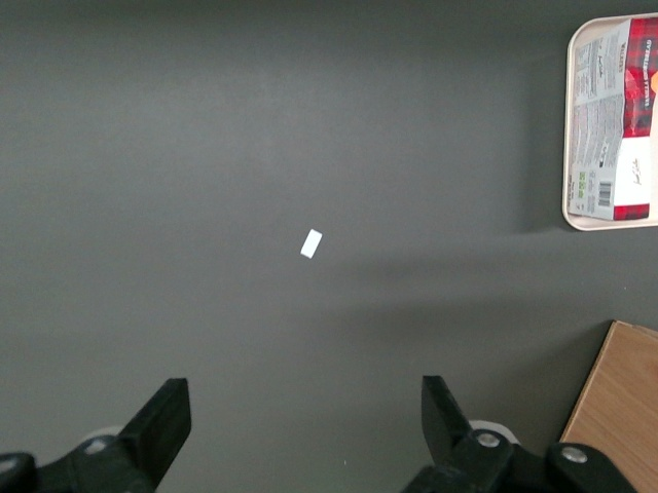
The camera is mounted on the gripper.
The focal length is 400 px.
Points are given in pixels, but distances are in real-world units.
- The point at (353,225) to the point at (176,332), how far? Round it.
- roughly 0.30 meters
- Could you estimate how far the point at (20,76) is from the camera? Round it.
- roughly 0.52 meters
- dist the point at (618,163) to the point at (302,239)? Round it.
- roughly 0.39 meters
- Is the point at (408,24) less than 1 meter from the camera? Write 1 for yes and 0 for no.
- 1
